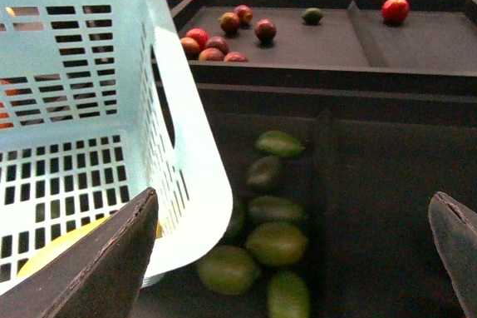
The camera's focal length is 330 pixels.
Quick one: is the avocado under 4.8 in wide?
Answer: Yes
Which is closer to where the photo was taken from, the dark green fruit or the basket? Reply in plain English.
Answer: The basket sits closer.
